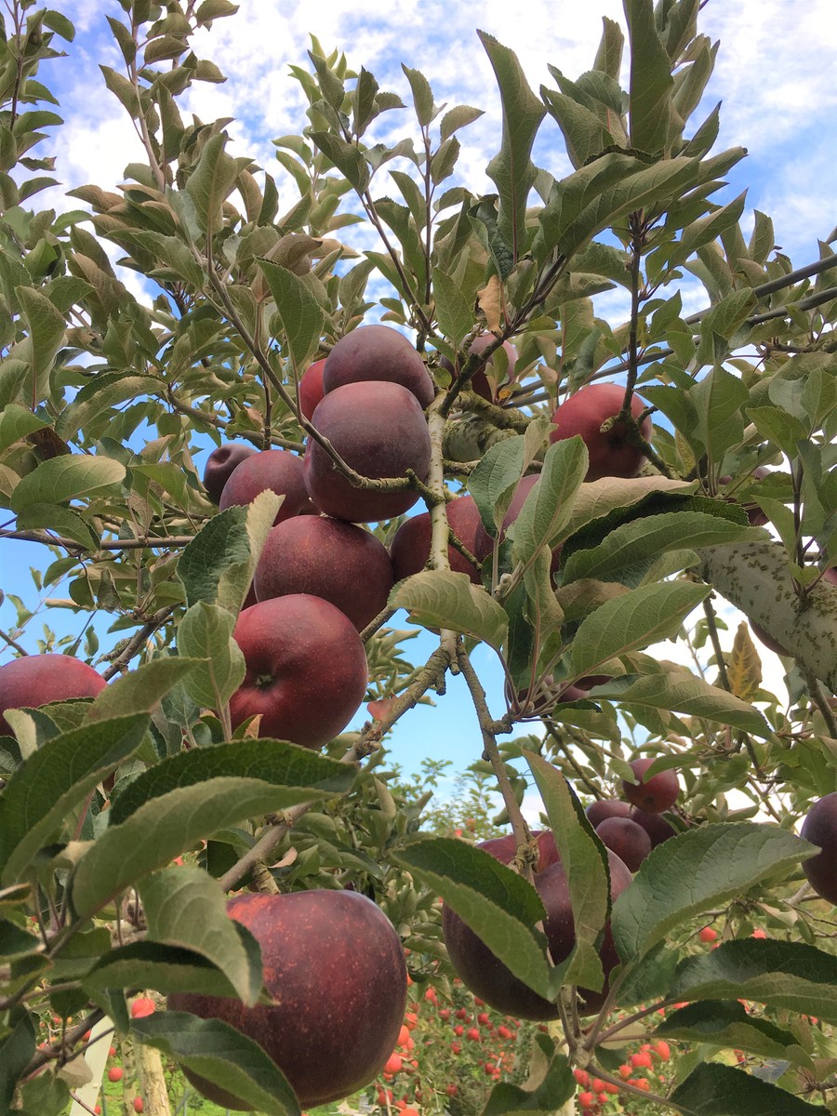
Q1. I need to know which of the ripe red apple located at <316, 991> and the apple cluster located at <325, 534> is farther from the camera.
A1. the apple cluster

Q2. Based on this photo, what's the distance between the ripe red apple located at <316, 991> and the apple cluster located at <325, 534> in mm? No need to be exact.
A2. 237 mm

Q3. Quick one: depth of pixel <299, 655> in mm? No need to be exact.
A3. 513 mm

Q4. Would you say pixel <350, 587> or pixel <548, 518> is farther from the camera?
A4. pixel <350, 587>

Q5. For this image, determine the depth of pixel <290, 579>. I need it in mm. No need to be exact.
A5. 567 mm

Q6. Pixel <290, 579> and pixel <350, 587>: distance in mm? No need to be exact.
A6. 31 mm

